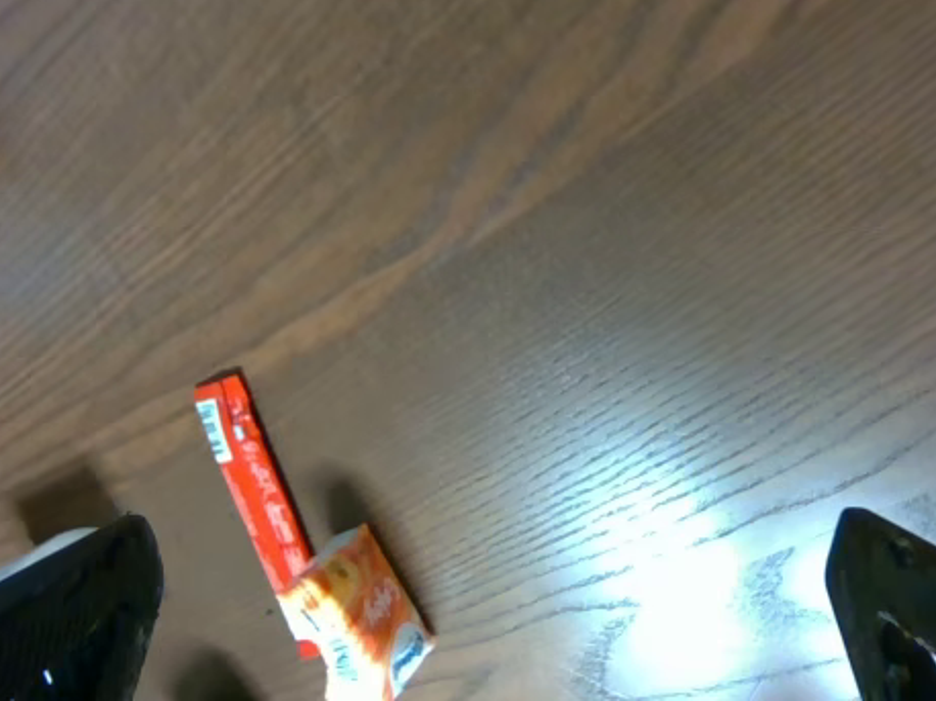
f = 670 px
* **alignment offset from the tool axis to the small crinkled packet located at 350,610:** left by 6.0 cm, down by 16.6 cm
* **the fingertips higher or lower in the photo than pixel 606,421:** lower
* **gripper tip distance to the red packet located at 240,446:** 27.3 cm
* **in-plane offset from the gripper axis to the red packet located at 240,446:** left by 12.5 cm, down by 12.3 cm
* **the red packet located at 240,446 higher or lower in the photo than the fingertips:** higher
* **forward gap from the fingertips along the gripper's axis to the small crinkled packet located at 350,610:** 14.5 cm
